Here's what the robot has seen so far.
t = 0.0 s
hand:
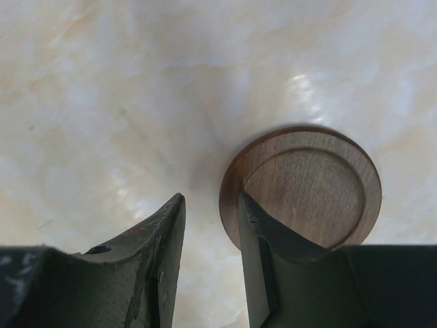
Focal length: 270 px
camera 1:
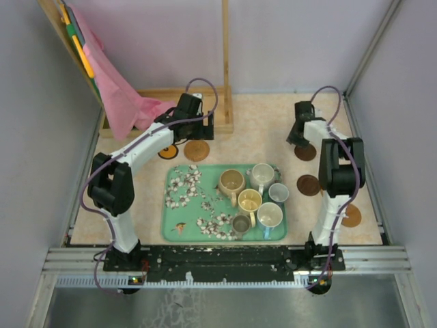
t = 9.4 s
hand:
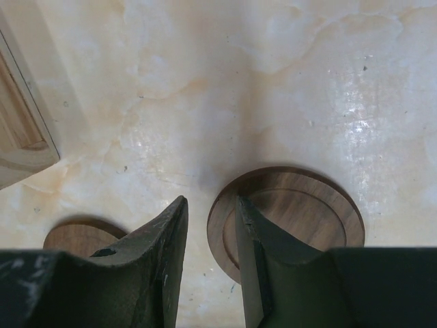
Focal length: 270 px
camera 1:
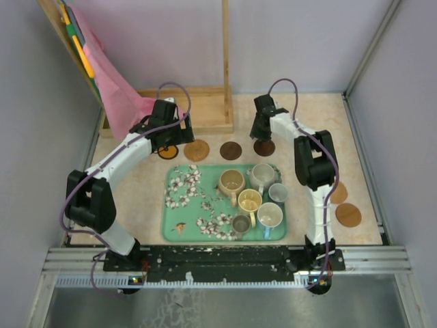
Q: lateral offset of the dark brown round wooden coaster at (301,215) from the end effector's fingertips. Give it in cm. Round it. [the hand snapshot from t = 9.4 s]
5cm right.

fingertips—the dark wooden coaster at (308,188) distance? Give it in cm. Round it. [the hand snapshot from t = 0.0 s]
Around 5cm, I'd say.

